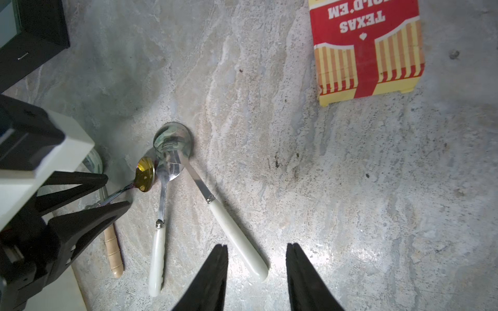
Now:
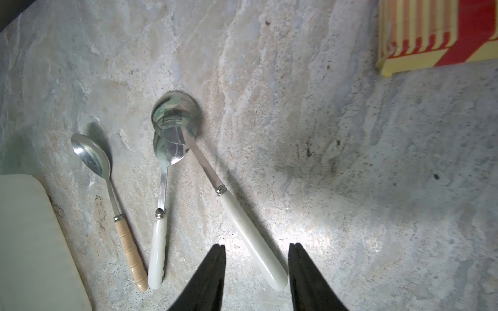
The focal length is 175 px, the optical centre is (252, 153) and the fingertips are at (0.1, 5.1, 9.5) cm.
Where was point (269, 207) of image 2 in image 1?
[250, 211]
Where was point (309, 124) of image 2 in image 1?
[275, 142]
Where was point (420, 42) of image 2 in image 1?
[337, 85]
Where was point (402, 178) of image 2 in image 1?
[345, 178]
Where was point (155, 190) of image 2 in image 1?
[155, 205]
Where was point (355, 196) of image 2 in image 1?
[314, 196]
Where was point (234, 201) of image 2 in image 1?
[222, 209]
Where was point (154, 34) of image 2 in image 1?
[155, 79]
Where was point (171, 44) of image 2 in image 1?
[168, 87]
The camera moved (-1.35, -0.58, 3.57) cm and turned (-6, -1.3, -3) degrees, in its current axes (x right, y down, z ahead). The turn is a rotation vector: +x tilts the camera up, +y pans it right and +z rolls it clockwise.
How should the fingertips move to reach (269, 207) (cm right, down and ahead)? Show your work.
Match in image 1: (250, 211)
Lens distortion: small
Corrected for the turn = (250, 211) rotated by (6, 1.3, 3) degrees = (251, 191)
Disparity in x = 251 - 269 = -18 px
Pixels from centre = 251 - 252 = -1 px
Depth = (focal length * move right - pixels from centre * move ahead) / disparity = (175 * (-1.35) - (-1) * 3.57) / (-18) = (-236.25 - (-3.57)) / (-18) = -232.68 / (-18) = 12.9 cm
Right of the camera: about 1.3 cm
Down from the camera: about 3.7 cm
From the fingertips = (right, down, depth) - fingertips = (1.3, 3.7, 12.9) - (0.1, 5.1, 9.5) = (1.2, -1.4, 3.4) cm
Would the fingertips close on that exact spot? no
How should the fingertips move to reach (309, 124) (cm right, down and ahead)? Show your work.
Match in image 1: (275, 142)
Lens distortion: small
Corrected for the turn = (275, 142) rotated by (6, 1.3, 3) degrees = (280, 125)
Disparity in x = 280 - 309 = -29 px
Pixels from centre = 280 - 252 = 28 px
Depth = (focal length * move right - pixels from centre * move ahead) / disparity = (175 * (-1.35) - 28 * 3.57) / (-29) = (-236.25 - 99.96) / (-29) = -336.21 / (-29) = 11.6 cm
Right of the camera = (x - centre x) * depth / focal length = (309 - 252) * 11.6 / 175 = 3.8 cm
Down from the camera = (y - centre y) * depth / focal length = (124 - 153) * 11.6 / 175 = -1.9 cm
From the fingertips = (right, down, depth) - fingertips = (3.8, -1.9, 11.6) - (0.1, 5.1, 9.5) = (3.7, -7.0, 2.1) cm
Would the fingertips close on that exact spot? no
